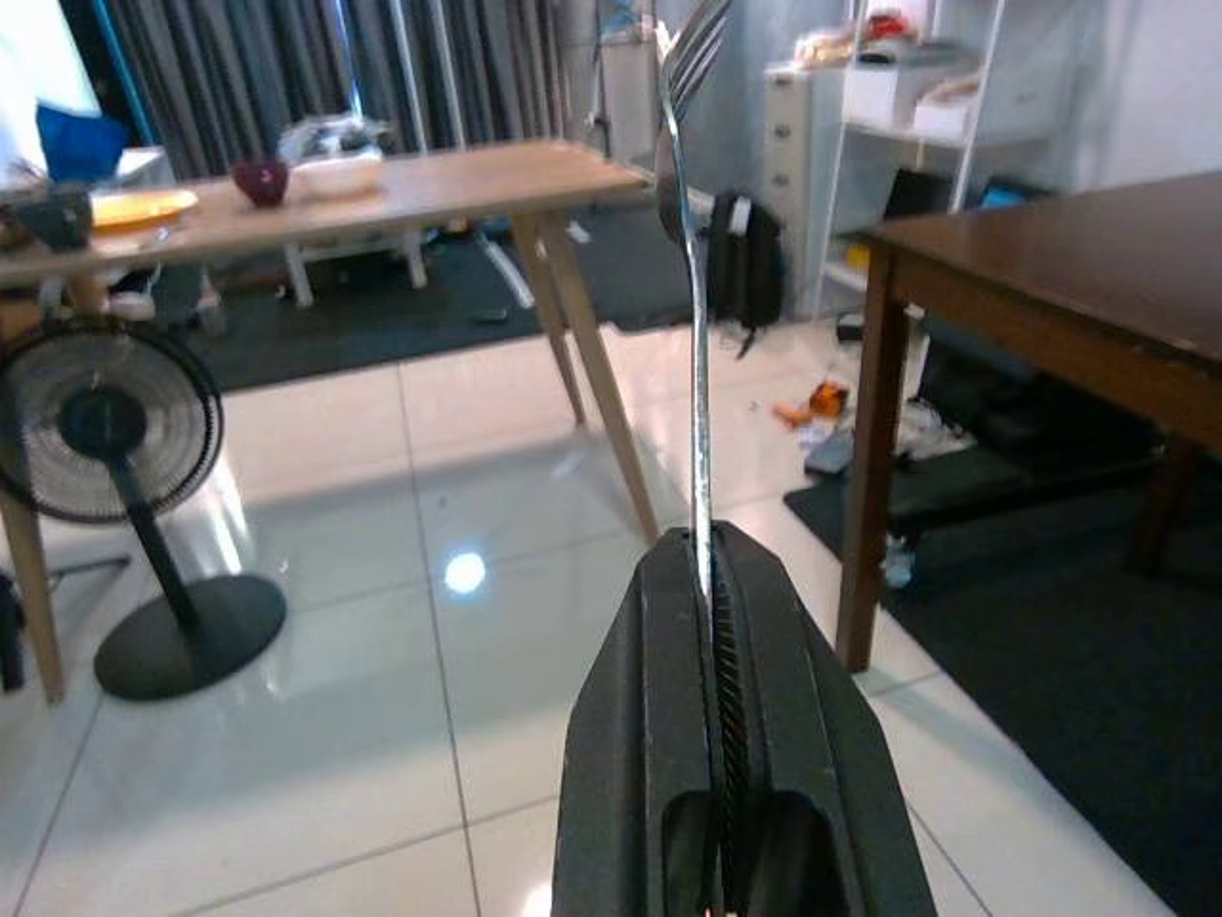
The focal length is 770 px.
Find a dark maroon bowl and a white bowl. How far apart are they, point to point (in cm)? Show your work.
Dark maroon bowl: at (260, 180), depth ≈ 115.3 cm
White bowl: at (346, 176), depth ≈ 118.9 cm
Offset across the image ≈ 11.8 cm
Depth offset = 118.9 - 115.3 = 3.6 cm
Straight-line distance = √(offset across the image² + depth offset²) = √(11.8² + 3.6²) = 12.3 cm
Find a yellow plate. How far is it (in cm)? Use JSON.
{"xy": [142, 209], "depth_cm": 115.1}
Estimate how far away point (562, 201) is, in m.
1.089
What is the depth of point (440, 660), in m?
1.224
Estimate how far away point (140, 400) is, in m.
1.134
